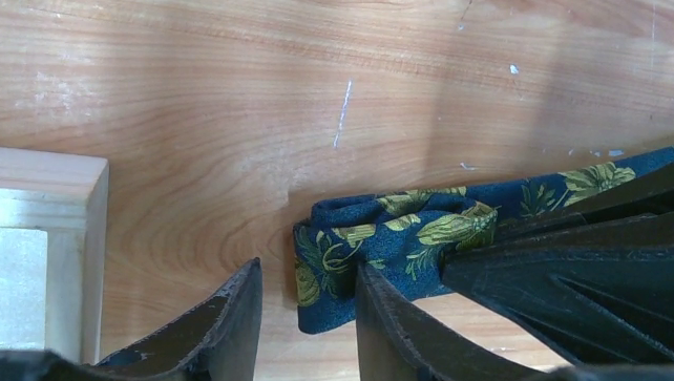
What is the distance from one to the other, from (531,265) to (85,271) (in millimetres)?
122

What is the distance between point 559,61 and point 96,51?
164 mm

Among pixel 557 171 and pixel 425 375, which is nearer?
pixel 425 375

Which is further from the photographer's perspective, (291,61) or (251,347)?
(291,61)

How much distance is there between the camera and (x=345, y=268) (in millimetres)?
144

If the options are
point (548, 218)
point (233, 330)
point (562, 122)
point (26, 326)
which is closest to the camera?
point (233, 330)

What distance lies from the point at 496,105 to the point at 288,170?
0.084 meters

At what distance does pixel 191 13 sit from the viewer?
0.425ft

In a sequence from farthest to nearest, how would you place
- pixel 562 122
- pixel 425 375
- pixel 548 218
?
pixel 562 122
pixel 548 218
pixel 425 375

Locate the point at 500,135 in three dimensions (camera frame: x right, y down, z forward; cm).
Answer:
(6.3, -2.1, 18.0)

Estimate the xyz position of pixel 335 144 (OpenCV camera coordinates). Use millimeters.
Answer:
(-1, -15, 154)

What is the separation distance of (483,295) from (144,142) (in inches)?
4.78

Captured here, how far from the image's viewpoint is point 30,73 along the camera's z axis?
0.117 m

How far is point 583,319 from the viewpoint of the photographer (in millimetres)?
143

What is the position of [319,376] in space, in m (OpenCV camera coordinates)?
(-0.007, 0.072, 0.171)

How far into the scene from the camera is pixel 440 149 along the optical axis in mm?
171

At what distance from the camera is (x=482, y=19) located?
0.167 meters

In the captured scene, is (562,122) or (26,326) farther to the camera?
(562,122)

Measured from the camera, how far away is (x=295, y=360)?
16.5 centimetres

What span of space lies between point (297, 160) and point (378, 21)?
0.052 metres

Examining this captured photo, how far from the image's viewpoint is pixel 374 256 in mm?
147

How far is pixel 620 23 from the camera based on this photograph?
0.192m

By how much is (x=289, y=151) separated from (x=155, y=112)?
1.67 inches
